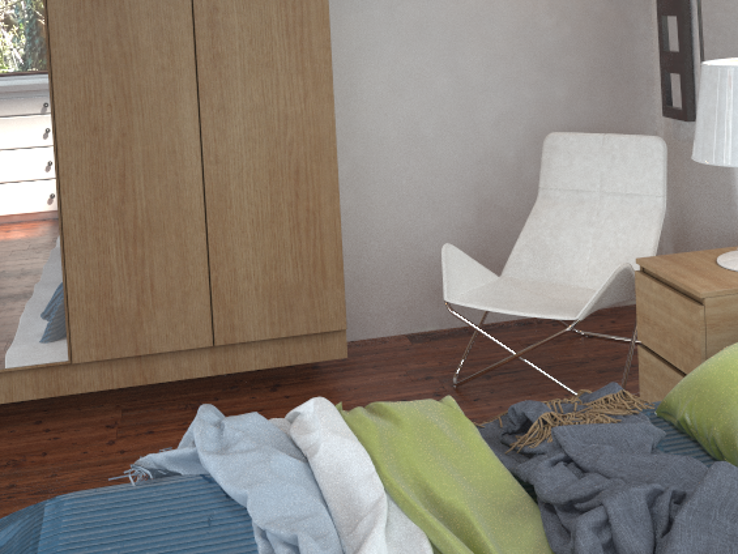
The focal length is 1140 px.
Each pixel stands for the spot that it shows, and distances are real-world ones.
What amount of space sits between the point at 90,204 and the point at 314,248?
0.73 metres

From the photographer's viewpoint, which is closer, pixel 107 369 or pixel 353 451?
pixel 353 451

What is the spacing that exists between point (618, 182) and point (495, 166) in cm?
66

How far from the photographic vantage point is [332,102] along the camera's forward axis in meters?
3.77

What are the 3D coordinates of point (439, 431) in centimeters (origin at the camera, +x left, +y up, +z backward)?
(-16, -33, -260)

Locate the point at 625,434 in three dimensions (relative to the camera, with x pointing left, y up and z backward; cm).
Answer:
(-52, -32, -238)

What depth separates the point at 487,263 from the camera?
4635 mm

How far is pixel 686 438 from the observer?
2.67m

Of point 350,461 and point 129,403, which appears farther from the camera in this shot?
point 129,403

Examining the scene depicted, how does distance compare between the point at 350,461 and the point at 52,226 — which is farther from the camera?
the point at 52,226

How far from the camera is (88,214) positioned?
147 inches

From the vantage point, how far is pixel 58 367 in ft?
12.6

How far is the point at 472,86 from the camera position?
4.46m

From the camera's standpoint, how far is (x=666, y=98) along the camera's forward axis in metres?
4.41

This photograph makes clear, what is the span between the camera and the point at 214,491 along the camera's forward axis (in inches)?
103

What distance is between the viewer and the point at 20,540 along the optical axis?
8.35 ft

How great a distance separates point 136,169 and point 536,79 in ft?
5.47

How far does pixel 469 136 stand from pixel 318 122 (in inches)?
36.2

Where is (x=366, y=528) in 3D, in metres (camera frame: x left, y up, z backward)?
(0.00, -0.46, -2.26)

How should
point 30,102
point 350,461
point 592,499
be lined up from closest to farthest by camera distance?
point 592,499, point 350,461, point 30,102

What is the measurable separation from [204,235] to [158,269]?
7.0 inches

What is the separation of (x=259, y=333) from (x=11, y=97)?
43.2 inches

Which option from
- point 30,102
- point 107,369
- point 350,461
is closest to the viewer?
point 350,461
